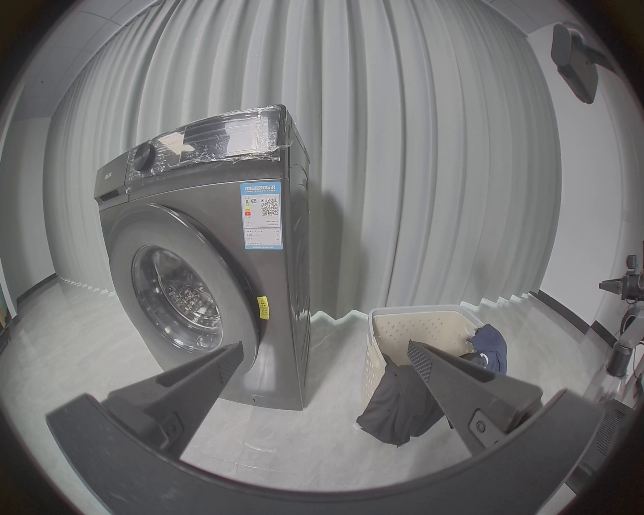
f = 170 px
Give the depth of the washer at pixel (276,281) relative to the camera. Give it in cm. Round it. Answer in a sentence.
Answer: The estimated depth of the washer at pixel (276,281) from the camera is 31cm.
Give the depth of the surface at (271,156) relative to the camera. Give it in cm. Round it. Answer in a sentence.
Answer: From the viewpoint of this photo, the surface at (271,156) is 23cm away.
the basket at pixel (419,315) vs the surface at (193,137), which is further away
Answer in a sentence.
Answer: Of the basket at pixel (419,315) and the surface at (193,137), the one with the larger depth is the basket at pixel (419,315).
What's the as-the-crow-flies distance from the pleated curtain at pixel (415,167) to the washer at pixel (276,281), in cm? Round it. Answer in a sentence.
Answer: Going straight from the pleated curtain at pixel (415,167) to the washer at pixel (276,281) covers 85cm.
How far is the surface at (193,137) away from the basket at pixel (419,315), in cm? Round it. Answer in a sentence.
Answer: The 3D distance between the surface at (193,137) and the basket at pixel (419,315) comes to 76cm.
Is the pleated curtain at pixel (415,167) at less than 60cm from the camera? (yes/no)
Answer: no
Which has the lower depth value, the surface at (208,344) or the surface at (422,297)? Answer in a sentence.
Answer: The surface at (208,344) and the surface at (422,297) differ in depth, and the closer of them is the surface at (208,344).
